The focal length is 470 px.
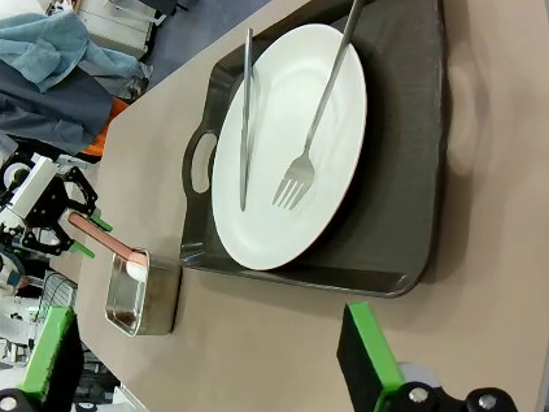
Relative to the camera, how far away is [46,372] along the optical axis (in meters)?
0.099

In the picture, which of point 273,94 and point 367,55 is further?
point 273,94

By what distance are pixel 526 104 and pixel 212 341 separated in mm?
430

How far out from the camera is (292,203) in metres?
0.441

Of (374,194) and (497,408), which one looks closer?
(497,408)

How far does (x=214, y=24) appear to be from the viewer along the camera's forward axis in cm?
299.8

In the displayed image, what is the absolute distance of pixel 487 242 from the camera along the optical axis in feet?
0.956

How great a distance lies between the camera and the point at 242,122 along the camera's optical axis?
0.556 m

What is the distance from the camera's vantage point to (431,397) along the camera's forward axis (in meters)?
0.098

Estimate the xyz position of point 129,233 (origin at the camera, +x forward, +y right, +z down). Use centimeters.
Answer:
(90.3, -28.6, 5.5)

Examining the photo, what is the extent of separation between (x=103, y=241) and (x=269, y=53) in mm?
357

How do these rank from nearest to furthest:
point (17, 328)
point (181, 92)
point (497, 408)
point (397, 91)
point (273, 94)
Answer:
point (497, 408), point (397, 91), point (273, 94), point (181, 92), point (17, 328)

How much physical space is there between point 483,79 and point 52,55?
194.6 cm

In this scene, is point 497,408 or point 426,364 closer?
point 497,408

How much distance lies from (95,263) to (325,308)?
2.696ft

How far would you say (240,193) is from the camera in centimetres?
53.7

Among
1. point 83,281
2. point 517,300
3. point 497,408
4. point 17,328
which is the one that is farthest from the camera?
point 17,328

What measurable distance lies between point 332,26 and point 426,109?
17.6 cm

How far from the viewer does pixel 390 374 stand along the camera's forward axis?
0.347ft

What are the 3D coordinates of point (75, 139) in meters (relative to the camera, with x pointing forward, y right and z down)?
(1.979, -0.889, -0.297)

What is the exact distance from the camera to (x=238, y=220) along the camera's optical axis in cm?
52.5

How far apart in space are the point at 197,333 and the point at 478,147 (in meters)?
0.416

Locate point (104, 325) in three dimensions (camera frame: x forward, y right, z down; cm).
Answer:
(91.7, -34.8, 25.2)
